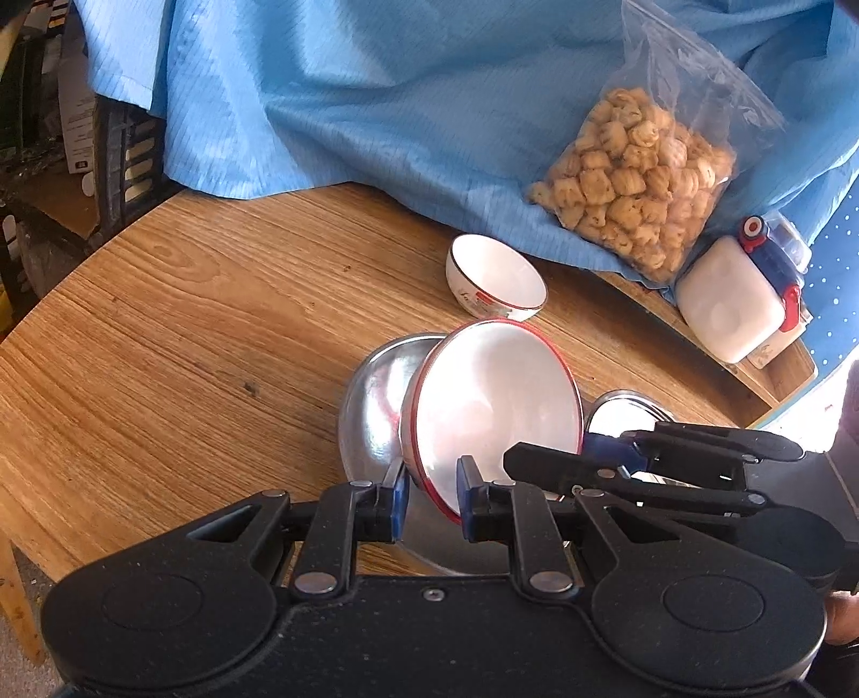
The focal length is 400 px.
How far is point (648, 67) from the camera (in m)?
0.239
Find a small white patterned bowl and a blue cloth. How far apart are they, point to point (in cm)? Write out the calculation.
Small white patterned bowl: at (493, 278), depth ≈ 33.0 cm
Blue cloth: at (402, 96), depth ≈ 31.3 cm
Offset in the image plane ≈ 19.7 cm
Depth offset = 33.0 - 31.3 = 1.7 cm
Total distance = sqrt(offset in the image plane^2 + depth offset^2) = sqrt(19.7^2 + 1.7^2) = 19.8 cm
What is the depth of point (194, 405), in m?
0.179
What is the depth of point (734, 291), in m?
0.292
